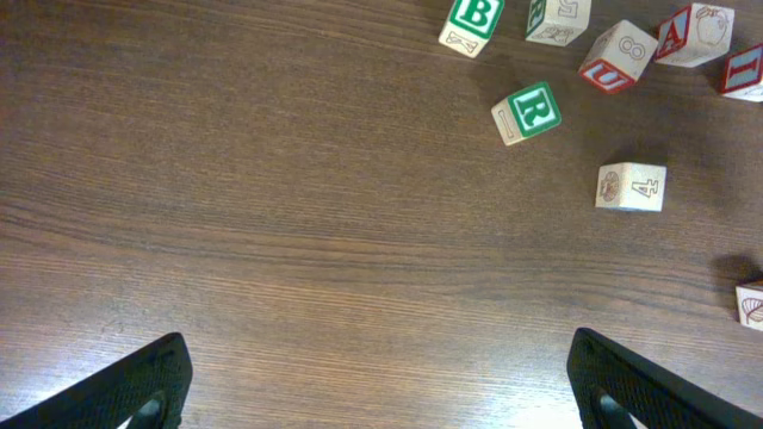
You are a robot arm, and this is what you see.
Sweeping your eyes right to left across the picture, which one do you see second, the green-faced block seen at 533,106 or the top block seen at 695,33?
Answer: the green-faced block
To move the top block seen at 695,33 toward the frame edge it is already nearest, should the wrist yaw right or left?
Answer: left
